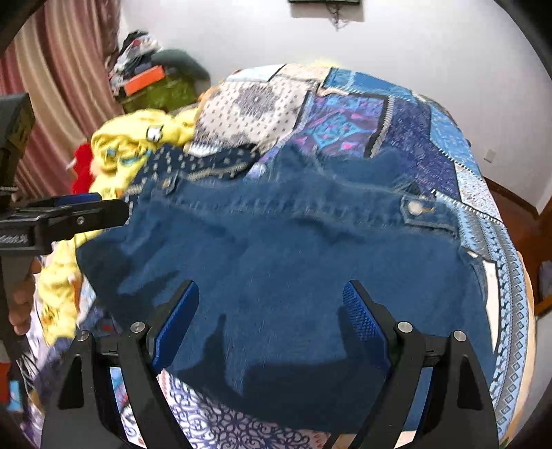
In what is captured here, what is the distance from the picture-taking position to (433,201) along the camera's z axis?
0.18 metres

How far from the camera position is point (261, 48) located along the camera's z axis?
987mm

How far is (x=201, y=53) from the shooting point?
1.10 metres

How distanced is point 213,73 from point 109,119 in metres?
0.88

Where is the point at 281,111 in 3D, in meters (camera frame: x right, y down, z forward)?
(0.028, -0.263, 0.429)

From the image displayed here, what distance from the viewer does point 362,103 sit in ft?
1.23

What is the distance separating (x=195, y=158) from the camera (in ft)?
1.26

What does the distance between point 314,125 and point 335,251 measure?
12.61 inches

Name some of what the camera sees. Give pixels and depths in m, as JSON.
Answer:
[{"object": "patchwork-covered bed", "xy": [345, 114], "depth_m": 0.372}, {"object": "plain white wall", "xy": [397, 69], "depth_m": 0.784}]

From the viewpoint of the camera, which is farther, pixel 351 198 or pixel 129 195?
pixel 129 195

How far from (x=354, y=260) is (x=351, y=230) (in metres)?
0.03

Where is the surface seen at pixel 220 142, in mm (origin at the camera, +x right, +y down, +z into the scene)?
(-108, -192, 440)

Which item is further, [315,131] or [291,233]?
[315,131]

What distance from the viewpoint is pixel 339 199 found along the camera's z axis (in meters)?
0.20

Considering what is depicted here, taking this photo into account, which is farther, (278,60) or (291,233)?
(278,60)

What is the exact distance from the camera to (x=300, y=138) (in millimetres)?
385

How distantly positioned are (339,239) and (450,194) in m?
0.30

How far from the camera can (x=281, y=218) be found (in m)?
0.20
